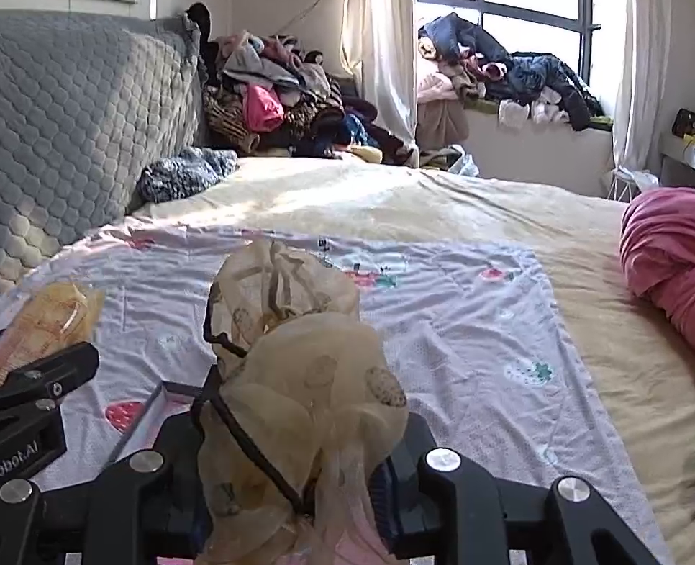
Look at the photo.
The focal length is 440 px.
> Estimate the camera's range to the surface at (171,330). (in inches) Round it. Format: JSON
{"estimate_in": 24}
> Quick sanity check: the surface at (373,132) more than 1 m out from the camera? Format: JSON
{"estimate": true}
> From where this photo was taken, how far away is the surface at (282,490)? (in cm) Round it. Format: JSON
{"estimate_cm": 9}
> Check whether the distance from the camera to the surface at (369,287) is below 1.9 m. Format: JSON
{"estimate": true}
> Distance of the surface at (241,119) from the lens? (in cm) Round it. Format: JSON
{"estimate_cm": 167}
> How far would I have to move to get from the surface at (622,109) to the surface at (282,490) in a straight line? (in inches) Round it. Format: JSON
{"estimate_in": 120}
